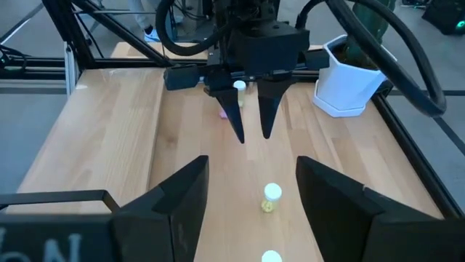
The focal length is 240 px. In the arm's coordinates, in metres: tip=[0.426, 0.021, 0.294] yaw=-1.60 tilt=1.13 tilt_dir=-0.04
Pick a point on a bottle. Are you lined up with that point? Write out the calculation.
Bottle: at (272, 196)
Where the gripper would land if lowered vertically: below the picture
Gap right in the picture ≈ 0.056 m
Gap up in the picture ≈ 0.114 m
Picture right, in the arm's axes = (cos(yaw), sin(yaw)) = (cos(-1.60), sin(-1.60)) = (-0.029, -1.000)
Picture up, in the arm's axes = (-sin(yaw), cos(yaw)) = (1.000, -0.029)
Move = gap right · picture right + gap up · picture up = 0.056 · (-0.029, -1.000) + 0.114 · (1.000, -0.029) = (0.112, -0.059) m
New position = tip + move = (0.426, 0.021) + (0.112, -0.059) = (0.538, -0.038) m
Length of the move = √(0.112² + (-0.059)²) = 0.127 m
Lined up (within 0.02 m)? 0.127 ≥ 0.02, so no
